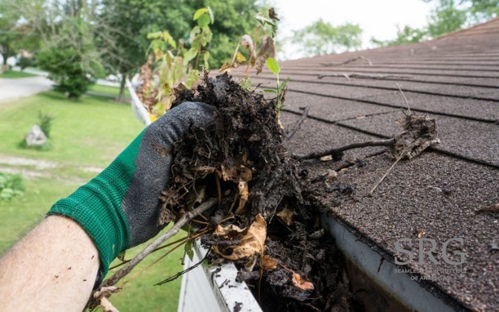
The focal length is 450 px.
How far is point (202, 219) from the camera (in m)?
0.505
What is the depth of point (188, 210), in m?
0.501
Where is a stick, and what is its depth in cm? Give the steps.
Location: (159, 242)
Opposite edges: (102, 285), (215, 198)
Apparent size = sqrt((215 - 102)^2 + (285 - 198)^2) = 143 px
Real size ≈ 14.8 cm
Distance = focal length * real size / apparent size = 450 * 14.8 / 143 = 46.6 cm
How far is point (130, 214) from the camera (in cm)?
48.5
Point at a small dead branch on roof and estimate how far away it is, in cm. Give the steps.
Location: (342, 149)
Opposite edges: (293, 158), (394, 140)
Apparent size = sqrt((394 - 293)^2 + (158 - 140)^2) = 103 px
Real size ≈ 12.9 cm
Distance = focal length * real size / apparent size = 450 * 12.9 / 103 = 56.4 cm
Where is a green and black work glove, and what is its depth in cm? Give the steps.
Location: (131, 186)
Opposite edges: (92, 239), (194, 103)
Apparent size = sqrt((194 - 92)^2 + (239 - 103)^2) = 170 px
Real size ≈ 18.4 cm
Distance = focal length * real size / apparent size = 450 * 18.4 / 170 = 48.7 cm
